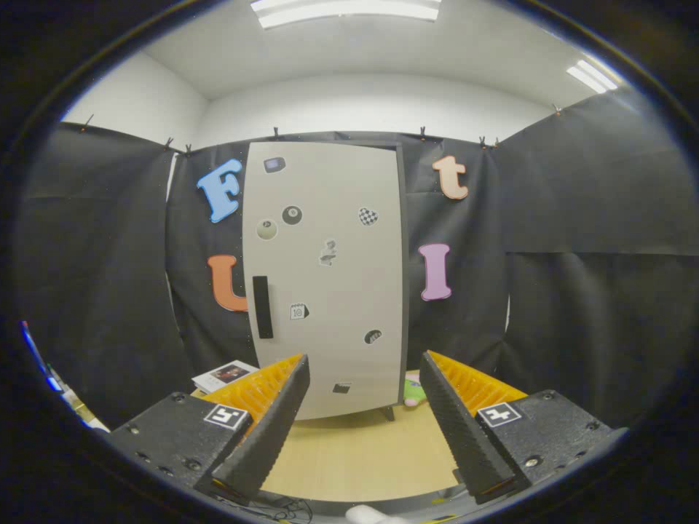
deeper object, the spot at (x=500, y=205) vs the tall pale shoe cabinet at (x=328, y=283): spot at (x=500, y=205)
distance from camera to the spot at (x=419, y=264) (inches): 44.4
the tall pale shoe cabinet at (x=328, y=283) to the spot at (x=460, y=164) dist (inches): 43.5
the spot at (x=413, y=116) distance from viewpoint (inches): 44.4
